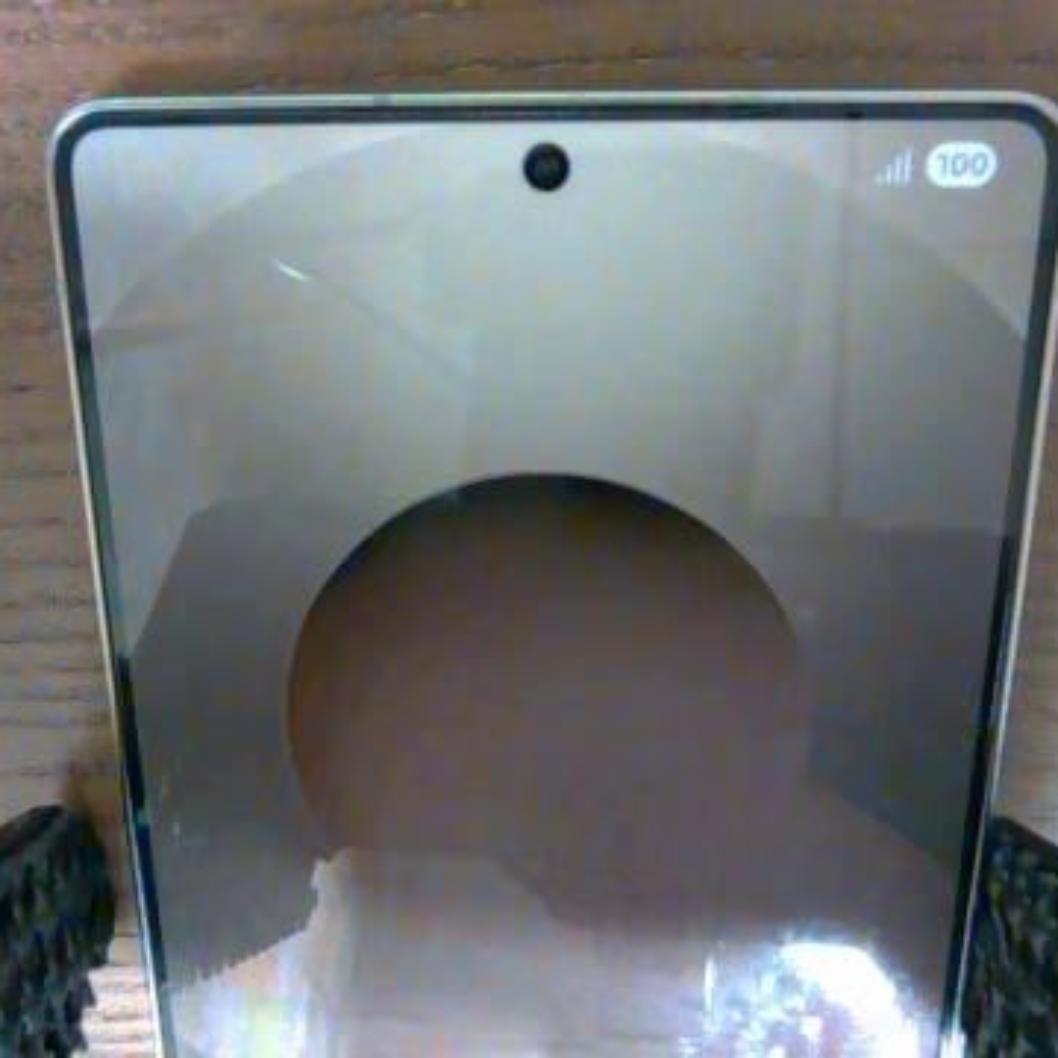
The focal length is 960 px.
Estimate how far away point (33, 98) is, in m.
0.08
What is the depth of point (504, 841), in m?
0.09
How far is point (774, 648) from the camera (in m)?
0.08
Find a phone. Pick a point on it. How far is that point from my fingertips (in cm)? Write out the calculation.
Where the fingertips would meet: at (535, 868), depth ≈ 9.5 cm
Phone: at (559, 368), depth ≈ 7.7 cm
Forward = object depth − fingertip depth = 7.7 − 9.5 = -1.8 cm
Right of the fingertips ≈ 0.2 cm
Down from the fingertips ≈ -4.7 cm
Distance = √(forward² + right² + down²) = √((-1.8)² + 0.2² + (-4.7)²) = 5.0 cm
